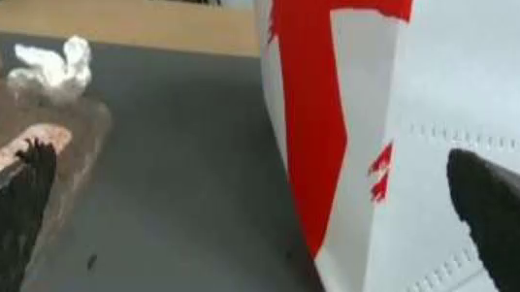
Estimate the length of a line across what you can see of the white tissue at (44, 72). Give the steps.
Real size ≈ 8.1 cm
Opposite edges: (8, 78), (90, 66)
Size in pixels = √((90 − 8)² + (78 − 66)²) = 83 px
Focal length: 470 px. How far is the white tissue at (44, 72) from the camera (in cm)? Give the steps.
Distance = focal length × real size / size in pixels = 470 × 8.1 / 83 = 45.9 cm
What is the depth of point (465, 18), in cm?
20.7
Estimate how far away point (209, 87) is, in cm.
53.2
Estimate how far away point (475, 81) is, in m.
0.21
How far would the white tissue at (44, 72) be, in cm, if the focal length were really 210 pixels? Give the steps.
Distance = focal length × real size / size in pixels = 210 × 8.1 / 83 = 20.5 cm
